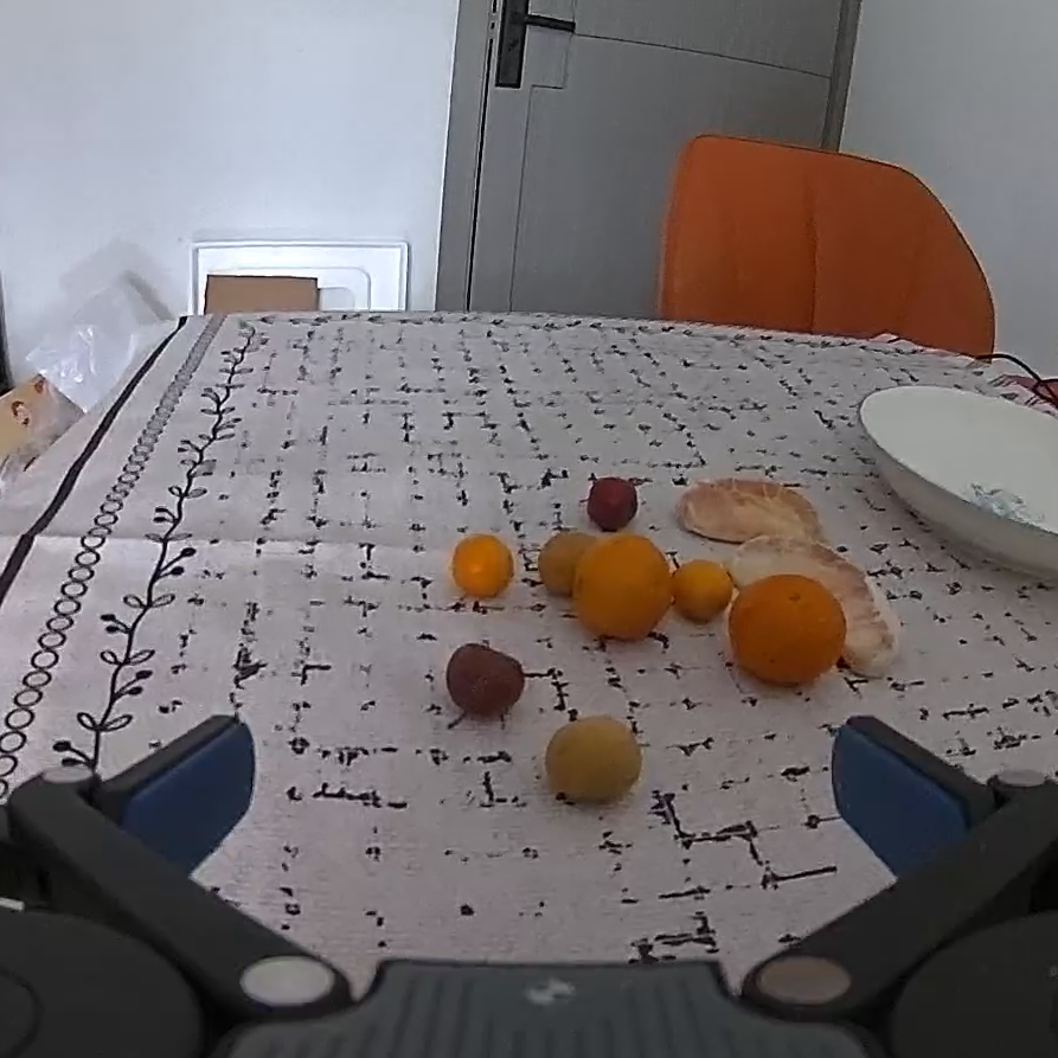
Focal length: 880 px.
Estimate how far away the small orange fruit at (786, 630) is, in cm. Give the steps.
True span ≈ 4.0 cm
Endpoints: (786, 575), (786, 685)
Apparent span = 685 - 575 = 110 px
Depth = focal length * true span / apparent span = 880 * 4.0 / 110 = 32.0 cm
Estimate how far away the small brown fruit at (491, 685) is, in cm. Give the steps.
True span ≈ 2.6 cm
Endpoints: (447, 667), (520, 697)
Apparent span = sqrt((520 - 447)^2 + (697 - 667)^2) = 79 px
Depth = focal length * true span / apparent span = 880 * 2.6 / 79 = 29.0 cm
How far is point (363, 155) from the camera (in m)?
1.73
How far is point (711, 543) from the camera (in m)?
0.41
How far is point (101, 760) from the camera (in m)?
0.24
